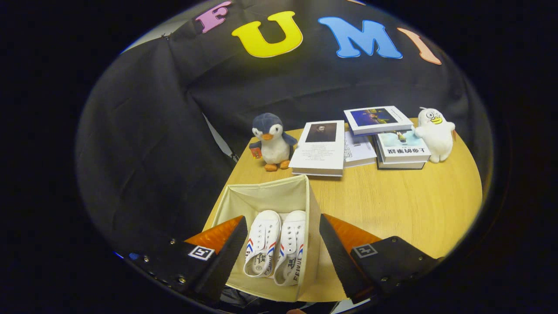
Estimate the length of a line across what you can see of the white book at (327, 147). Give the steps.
Actual span ~ 15.7 cm
Edges: (297, 147), (344, 148)
Span in the image = sqrt((344 - 297)**2 + (148 - 147)**2) = 47 px
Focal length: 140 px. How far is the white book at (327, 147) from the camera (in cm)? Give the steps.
Distance from the camera = focal length * actual span / span in the image = 140 * 15.7 / 47 = 46.8 cm
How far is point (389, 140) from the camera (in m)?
0.363
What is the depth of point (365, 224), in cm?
29.1
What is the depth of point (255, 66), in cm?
56.4
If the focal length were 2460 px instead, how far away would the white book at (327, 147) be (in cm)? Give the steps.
Distance from the camera = focal length * actual span / span in the image = 2460 * 15.7 / 47 = 821.7 cm
